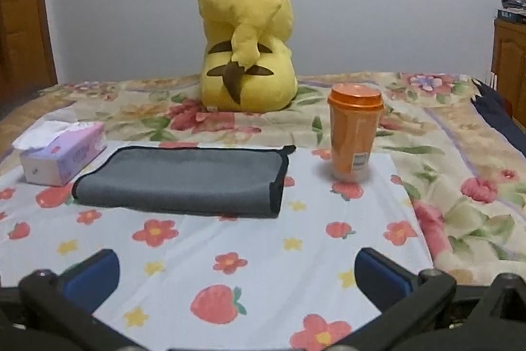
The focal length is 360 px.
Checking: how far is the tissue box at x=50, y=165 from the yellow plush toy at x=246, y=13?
508 mm.
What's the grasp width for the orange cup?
66 mm.
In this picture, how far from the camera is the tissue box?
520 mm.
